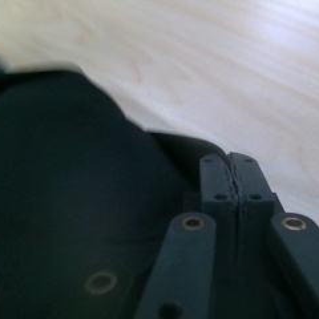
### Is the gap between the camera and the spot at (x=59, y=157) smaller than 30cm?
yep

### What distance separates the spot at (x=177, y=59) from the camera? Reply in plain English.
It's about 22.4cm away.

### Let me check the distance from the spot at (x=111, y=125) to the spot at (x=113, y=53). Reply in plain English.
My estimate is 9.5cm.

